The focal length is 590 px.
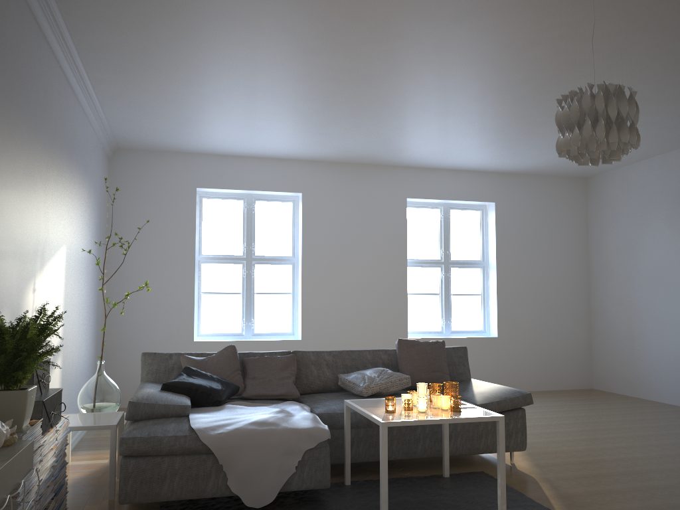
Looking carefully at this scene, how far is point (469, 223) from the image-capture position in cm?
771

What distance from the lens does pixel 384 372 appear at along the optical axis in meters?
4.26

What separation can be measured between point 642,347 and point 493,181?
2.65 meters

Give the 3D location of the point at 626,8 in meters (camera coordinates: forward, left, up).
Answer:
(3.40, -1.66, 1.48)

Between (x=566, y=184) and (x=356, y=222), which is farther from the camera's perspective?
(x=566, y=184)

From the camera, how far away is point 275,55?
4032 millimetres

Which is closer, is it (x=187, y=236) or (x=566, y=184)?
(x=187, y=236)

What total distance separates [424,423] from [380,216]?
4401mm

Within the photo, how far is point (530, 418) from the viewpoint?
5646 mm

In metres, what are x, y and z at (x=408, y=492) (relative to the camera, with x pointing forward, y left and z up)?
(3.39, -0.40, -1.31)

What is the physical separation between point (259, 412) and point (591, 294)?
5.76 meters

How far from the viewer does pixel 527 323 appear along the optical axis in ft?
24.7

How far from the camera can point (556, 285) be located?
25.2 ft

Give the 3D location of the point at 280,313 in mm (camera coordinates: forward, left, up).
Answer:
(7000, 707, -580)

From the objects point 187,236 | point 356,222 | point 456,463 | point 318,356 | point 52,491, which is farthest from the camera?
point 356,222

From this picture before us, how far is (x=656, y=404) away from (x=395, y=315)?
302 cm

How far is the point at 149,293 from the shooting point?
252 inches

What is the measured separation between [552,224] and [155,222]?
4970 millimetres

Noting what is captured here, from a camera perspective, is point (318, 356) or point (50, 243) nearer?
point (50, 243)

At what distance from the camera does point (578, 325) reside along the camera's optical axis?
771 cm

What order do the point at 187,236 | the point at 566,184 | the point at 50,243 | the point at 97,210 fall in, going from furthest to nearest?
the point at 566,184 → the point at 187,236 → the point at 97,210 → the point at 50,243

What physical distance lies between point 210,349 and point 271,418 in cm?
344

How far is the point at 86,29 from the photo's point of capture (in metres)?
3.66
